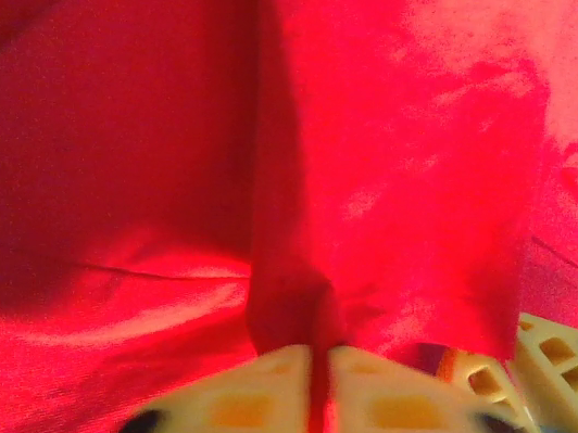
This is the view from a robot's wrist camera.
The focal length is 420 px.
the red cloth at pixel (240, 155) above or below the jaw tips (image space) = above
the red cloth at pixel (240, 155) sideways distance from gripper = left by 2.2 centimeters
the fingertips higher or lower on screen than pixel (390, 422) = higher
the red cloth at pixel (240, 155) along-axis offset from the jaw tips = 4.2 centimeters
